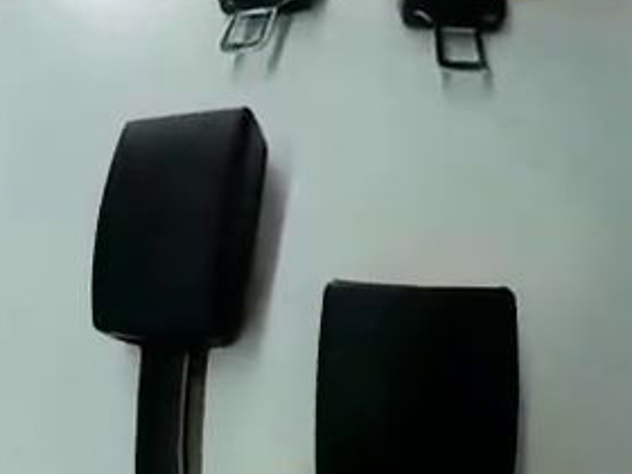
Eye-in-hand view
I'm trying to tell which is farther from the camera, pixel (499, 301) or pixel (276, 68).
pixel (276, 68)
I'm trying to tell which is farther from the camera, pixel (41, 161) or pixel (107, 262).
pixel (41, 161)
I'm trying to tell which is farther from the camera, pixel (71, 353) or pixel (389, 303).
pixel (71, 353)
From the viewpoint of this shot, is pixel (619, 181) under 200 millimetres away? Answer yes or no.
yes
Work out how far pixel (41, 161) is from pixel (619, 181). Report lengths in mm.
252
